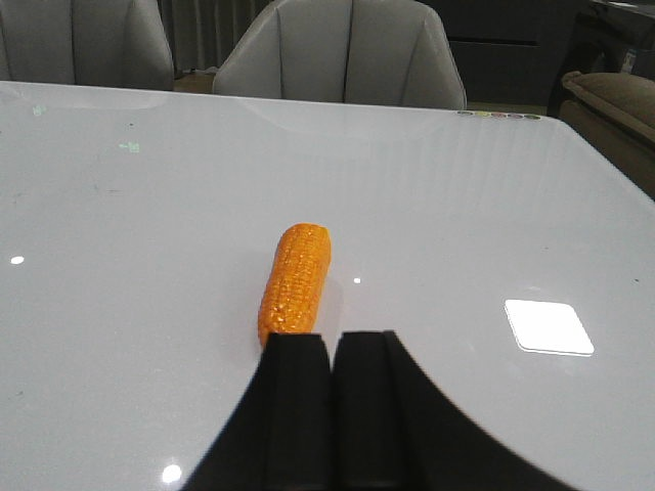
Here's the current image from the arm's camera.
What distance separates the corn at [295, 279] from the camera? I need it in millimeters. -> About 350 mm
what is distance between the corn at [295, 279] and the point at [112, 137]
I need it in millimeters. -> About 450 mm
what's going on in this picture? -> an orange, bumpy, corn-shaped object lies on a shiny white table in front of the dark gripper, with grey padded chairs and a brown cushion behind.
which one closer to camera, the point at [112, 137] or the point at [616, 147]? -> The point at [112, 137]
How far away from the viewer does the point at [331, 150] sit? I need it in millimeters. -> About 679 mm
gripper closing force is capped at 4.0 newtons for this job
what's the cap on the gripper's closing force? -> the closing force is capped at 4.0 newtons.
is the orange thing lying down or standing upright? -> lying down
